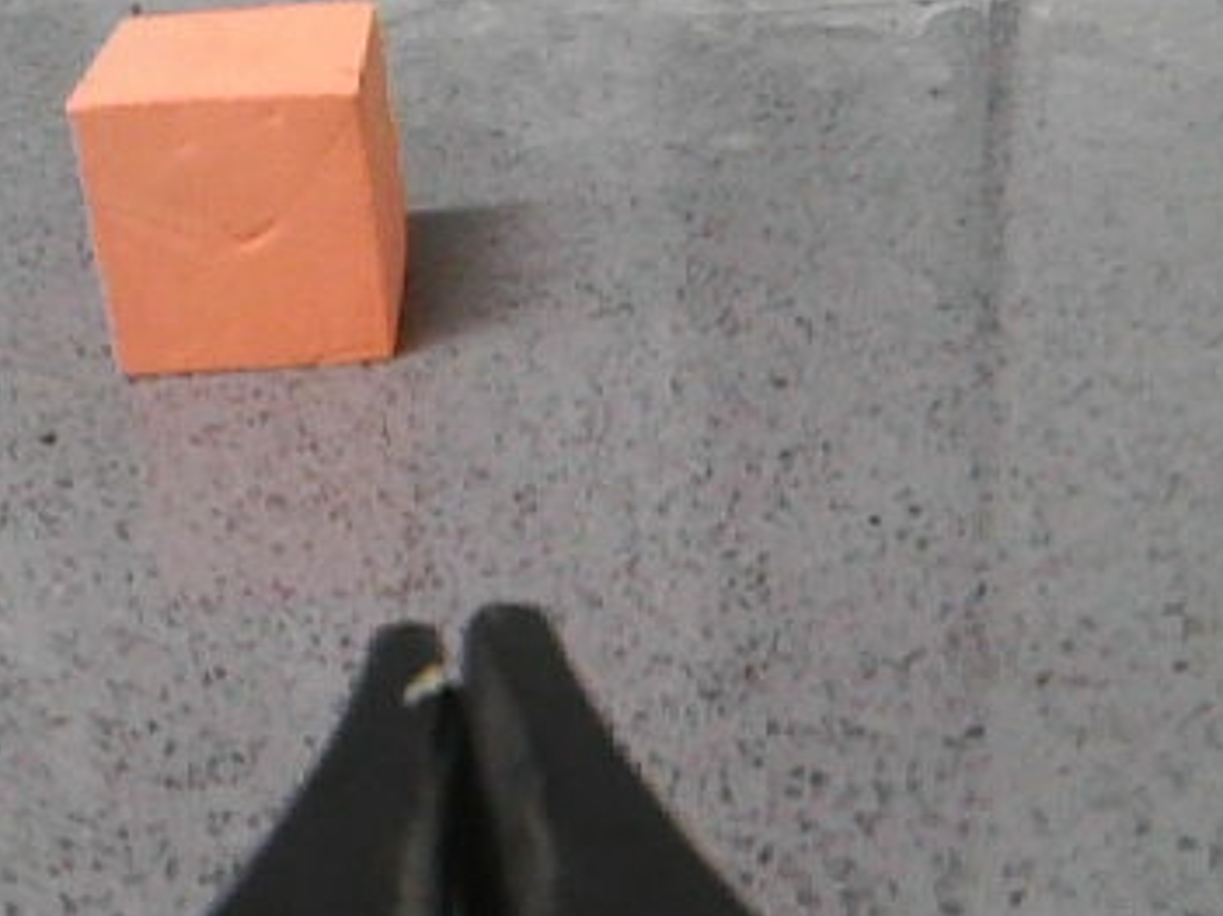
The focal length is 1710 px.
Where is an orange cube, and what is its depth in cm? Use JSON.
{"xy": [235, 127], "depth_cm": 34.5}
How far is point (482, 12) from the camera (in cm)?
58.3
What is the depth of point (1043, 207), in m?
0.403
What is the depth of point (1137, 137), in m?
0.434
